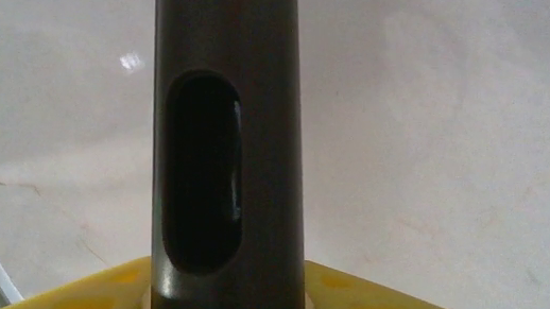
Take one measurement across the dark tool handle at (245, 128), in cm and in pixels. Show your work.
Actual size ≈ 2.0 cm
Edge pixels: (155, 128), (298, 128)
Size in pixels = 298 - 155 = 143 px
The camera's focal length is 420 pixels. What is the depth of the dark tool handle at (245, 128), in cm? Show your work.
Distance from the camera = focal length × actual size / size in pixels = 420 × 2.0 / 143 = 5.9 cm
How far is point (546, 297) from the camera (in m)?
0.135
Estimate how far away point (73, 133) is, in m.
0.167
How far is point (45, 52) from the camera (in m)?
0.164
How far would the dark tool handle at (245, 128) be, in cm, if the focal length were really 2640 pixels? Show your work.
Distance from the camera = focal length × actual size / size in pixels = 2640 × 2.0 / 143 = 36.9 cm
